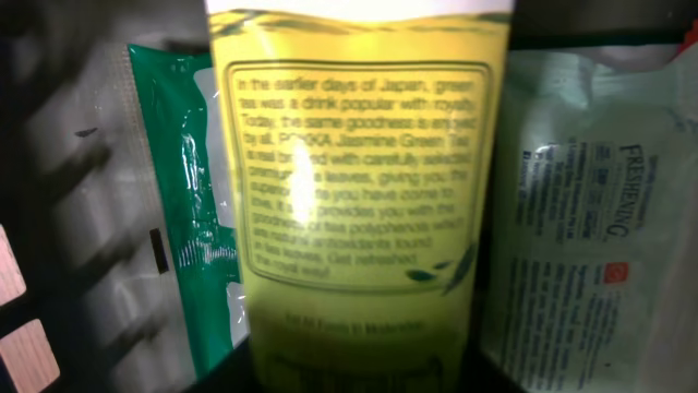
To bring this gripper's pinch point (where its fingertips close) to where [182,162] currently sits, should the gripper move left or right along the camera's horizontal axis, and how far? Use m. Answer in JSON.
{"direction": "left", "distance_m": 0.051}

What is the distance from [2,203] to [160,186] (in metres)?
0.049

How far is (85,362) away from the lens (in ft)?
0.444

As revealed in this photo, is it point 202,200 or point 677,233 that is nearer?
point 677,233

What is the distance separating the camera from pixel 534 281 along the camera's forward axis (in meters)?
0.086

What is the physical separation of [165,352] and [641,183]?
16.9 centimetres

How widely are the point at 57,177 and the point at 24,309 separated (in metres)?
0.045

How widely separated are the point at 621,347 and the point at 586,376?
0.47 inches

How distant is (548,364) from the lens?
0.305 ft

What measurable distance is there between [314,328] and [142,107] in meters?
0.088

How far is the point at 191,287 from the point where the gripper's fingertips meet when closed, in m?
0.062

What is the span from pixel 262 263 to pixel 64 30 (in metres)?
0.103

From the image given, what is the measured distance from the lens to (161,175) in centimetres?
11.2

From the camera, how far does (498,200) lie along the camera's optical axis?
85 millimetres

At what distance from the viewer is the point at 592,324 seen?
0.284 feet

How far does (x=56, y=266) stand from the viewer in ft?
0.410

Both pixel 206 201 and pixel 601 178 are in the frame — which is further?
pixel 206 201

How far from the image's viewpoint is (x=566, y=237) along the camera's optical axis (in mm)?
80

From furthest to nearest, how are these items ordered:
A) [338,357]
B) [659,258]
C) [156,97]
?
[156,97] → [659,258] → [338,357]

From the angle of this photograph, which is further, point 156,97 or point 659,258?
point 156,97

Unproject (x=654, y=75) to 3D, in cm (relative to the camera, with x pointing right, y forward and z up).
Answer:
(6.8, 7.8, 2.7)

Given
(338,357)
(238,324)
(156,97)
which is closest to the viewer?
(338,357)

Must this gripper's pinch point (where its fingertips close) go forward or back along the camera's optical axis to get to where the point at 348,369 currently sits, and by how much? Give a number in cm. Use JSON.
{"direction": "back", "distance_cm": 3.8}

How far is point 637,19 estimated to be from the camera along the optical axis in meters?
0.086

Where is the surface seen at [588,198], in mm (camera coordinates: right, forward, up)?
(52, 77, 0)

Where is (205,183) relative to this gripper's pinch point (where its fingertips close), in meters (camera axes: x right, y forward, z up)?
(-0.045, 0.015, 0.038)

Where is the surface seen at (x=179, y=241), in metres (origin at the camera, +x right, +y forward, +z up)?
(-0.058, 0.119, -0.015)
